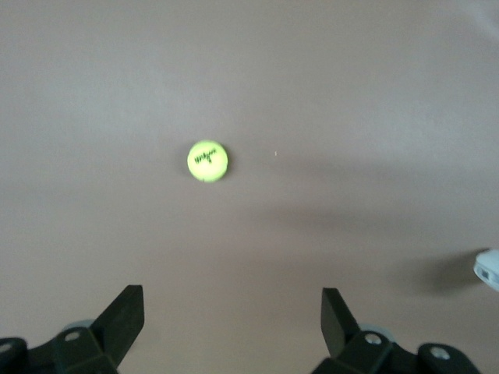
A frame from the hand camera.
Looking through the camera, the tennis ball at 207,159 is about 50 cm away.
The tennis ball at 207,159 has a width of 7 cm.
